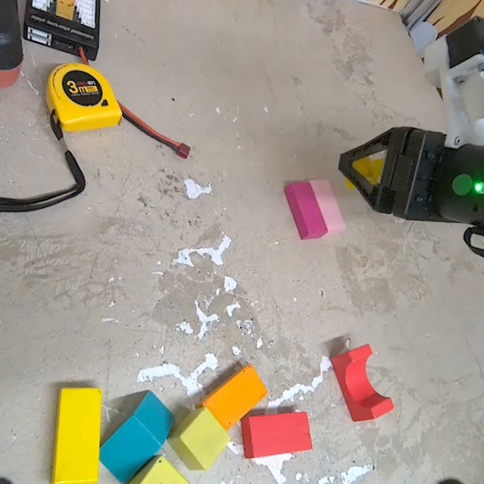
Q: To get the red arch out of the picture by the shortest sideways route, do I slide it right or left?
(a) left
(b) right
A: b
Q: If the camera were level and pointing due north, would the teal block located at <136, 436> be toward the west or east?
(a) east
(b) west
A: b
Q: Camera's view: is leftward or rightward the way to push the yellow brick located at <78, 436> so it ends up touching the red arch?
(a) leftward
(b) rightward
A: b
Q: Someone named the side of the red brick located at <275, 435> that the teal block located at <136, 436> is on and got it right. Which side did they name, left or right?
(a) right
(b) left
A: b
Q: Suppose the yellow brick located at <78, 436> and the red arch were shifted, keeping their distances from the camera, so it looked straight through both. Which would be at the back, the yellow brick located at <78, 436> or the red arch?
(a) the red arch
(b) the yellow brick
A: a
